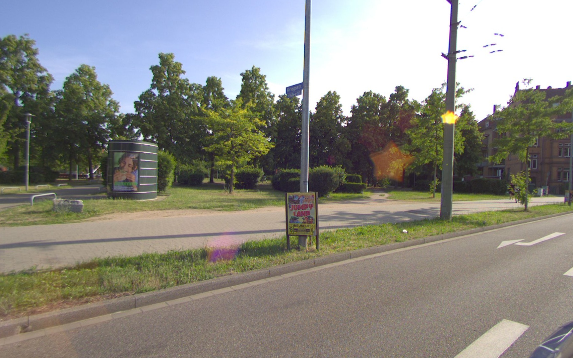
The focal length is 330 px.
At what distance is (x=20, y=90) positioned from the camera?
32258 mm

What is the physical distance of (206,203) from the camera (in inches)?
550

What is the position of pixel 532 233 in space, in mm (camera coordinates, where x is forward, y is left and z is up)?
(10148, -7458, -1606)

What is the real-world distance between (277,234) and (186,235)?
2201 mm

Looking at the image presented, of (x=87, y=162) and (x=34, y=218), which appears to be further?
(x=87, y=162)

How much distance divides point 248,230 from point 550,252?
6980 millimetres

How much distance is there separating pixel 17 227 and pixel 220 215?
5.27m

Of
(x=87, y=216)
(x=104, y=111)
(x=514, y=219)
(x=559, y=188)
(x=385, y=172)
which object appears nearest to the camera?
(x=87, y=216)

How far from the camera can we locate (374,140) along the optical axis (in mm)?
39831

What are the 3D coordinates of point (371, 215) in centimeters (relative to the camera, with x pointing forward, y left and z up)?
(1299, -329, -136)

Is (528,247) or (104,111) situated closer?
(528,247)

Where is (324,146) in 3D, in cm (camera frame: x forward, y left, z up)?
(4009, -459, 378)

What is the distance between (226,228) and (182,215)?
2.65 meters

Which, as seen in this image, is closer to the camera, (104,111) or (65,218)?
(65,218)

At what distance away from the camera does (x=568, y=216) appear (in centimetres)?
1706

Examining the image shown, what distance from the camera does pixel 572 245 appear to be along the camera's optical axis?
8326 mm

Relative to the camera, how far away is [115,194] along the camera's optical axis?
1503 centimetres

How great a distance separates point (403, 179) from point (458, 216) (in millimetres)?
39669

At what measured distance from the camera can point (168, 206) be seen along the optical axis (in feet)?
41.8

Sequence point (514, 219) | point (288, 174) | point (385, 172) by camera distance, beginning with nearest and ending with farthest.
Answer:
point (514, 219) → point (288, 174) → point (385, 172)

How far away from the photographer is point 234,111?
2371cm

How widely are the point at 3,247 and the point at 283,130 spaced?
1367 inches

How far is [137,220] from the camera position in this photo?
9193mm
